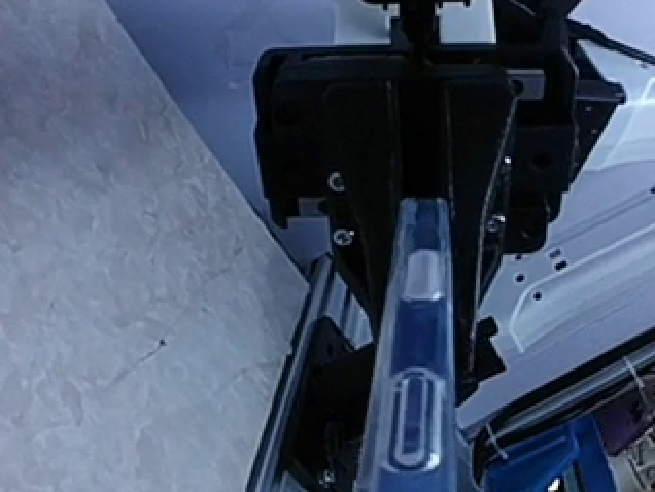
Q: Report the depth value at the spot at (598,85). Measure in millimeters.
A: about 319 mm
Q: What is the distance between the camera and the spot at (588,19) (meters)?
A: about 0.625 m
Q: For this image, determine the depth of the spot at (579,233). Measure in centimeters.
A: about 52.2 cm
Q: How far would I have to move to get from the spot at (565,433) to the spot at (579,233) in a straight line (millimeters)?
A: about 353 mm
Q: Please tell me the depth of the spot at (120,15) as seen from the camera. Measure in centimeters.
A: about 67.9 cm
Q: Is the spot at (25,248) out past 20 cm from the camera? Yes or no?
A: yes
